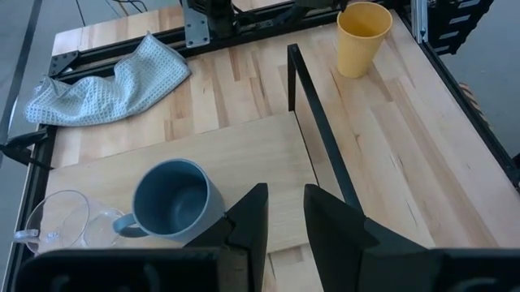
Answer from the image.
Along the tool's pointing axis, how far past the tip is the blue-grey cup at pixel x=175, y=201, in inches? 8.2 in or so.
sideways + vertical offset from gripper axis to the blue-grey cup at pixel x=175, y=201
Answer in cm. Aligning the claw with the blue-grey cup at pixel x=175, y=201 in the gripper's frame takes 12.6 cm to the left and 13.1 cm down.
